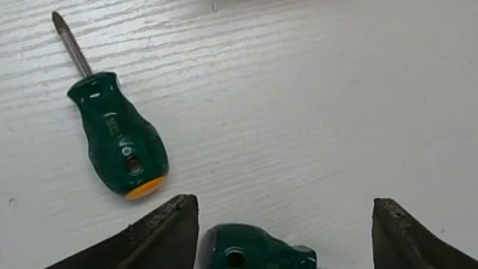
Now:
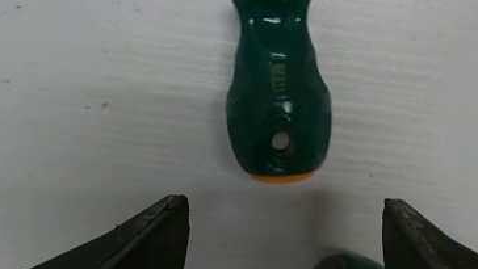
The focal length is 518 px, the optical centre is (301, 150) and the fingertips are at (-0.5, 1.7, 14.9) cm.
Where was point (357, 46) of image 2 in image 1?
[163, 94]
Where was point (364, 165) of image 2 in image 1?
[205, 167]
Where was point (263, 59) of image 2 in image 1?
[99, 119]
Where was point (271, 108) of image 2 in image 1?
[117, 146]
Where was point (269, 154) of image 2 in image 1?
[128, 175]
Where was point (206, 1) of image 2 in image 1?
[53, 106]
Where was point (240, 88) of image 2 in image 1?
[93, 143]
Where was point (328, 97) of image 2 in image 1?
[153, 127]
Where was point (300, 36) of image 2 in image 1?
[117, 98]
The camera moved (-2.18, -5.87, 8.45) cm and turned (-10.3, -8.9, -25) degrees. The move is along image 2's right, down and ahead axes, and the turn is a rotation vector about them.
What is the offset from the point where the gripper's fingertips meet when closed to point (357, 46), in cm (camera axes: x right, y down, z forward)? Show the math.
Match in image 1: (163, 94)
Lens distortion: small
Without the rotation = (163, 94) rotated by (10.3, 8.9, 25) degrees = (297, -35)
Parallax in y = -35 - 46 = -81 px
Pixels from centre = -35 - 150 = -185 px
Depth = (focal length · move down - pixels from centre · move ahead) / parallax = (518 · (-5.87) - (-185) · 8.45) / (-81) = (-3040.66 - (-1563.25)) / (-81) = -1477.41 / (-81) = 18.2 cm
Right of the camera = (x - centre x) · depth / focal length = (357 - 301) · 18.2 / 518 = 2.0 cm
Down from the camera = (y - centre y) · depth / focal length = (46 - 150) · 18.2 / 518 = -3.7 cm
Offset = (right, down, depth) - fingertips = (2.0, -3.7, 18.2) - (-0.5, 1.7, 14.9) = (2.5, -5.4, 3.3) cm
If I closed now, would that point be between the fingertips? no
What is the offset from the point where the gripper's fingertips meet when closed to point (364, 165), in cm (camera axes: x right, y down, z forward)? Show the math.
Match in image 1: (205, 167)
Lens distortion: small
Without the rotation = (205, 167) rotated by (10.3, 8.9, 25) degrees = (305, 51)
Parallax in y = 51 - 165 = -114 px
Pixels from centre = 51 - 150 = -99 px
Depth = (focal length · move down - pixels from centre · move ahead) / parallax = (518 · (-5.87) - (-99) · 8.45) / (-114) = (-3040.66 - (-836.55)) / (-114) = -2204.11 / (-114) = 19.3 cm
Right of the camera = (x - centre x) · depth / focal length = (364 - 301) · 19.3 / 518 = 2.3 cm
Down from the camera = (y - centre y) · depth / focal length = (165 - 150) · 19.3 / 518 = 0.6 cm
Offset = (right, down, depth) - fingertips = (2.3, 0.6, 19.3) - (-0.5, 1.7, 14.9) = (2.8, -1.1, 4.4) cm
If I closed now, would that point be between the fingertips? no
